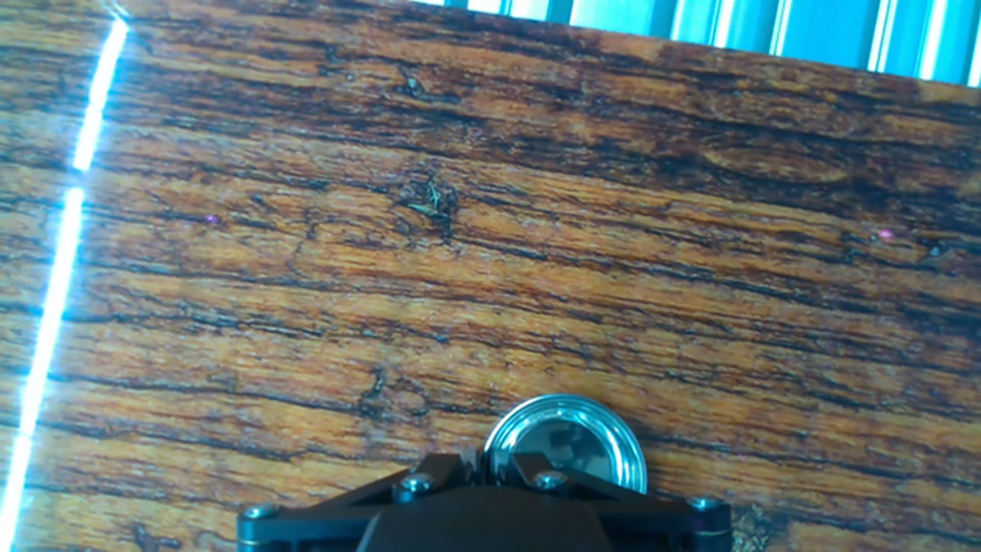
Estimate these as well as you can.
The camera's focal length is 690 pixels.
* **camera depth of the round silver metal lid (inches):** 9.7
